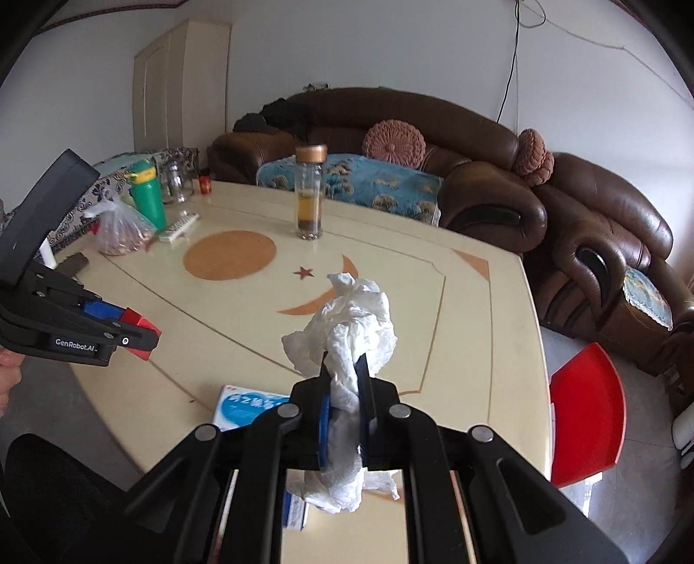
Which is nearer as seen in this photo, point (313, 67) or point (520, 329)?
point (520, 329)

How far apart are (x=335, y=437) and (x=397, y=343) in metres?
0.29

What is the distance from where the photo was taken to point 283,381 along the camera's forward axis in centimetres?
30.4

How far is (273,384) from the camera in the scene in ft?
0.98

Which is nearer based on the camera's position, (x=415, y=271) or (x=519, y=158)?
(x=415, y=271)

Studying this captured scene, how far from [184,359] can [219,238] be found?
0.34m

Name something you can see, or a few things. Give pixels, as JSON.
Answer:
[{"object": "sofa", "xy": [499, 173]}]

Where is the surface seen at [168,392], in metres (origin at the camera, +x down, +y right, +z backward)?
(0.124, -0.219, -0.263)

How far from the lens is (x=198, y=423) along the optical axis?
24.3 cm

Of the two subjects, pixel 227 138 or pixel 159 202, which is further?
pixel 227 138

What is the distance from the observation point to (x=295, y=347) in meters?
0.16

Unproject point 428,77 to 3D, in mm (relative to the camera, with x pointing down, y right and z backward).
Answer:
(-1481, 579, -1311)

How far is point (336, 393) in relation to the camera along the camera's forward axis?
98mm

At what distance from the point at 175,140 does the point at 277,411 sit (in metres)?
2.83

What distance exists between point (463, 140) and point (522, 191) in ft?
2.15

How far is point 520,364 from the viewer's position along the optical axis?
34.3 centimetres

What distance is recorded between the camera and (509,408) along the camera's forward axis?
285 mm

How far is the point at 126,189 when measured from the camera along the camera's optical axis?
1.19 metres
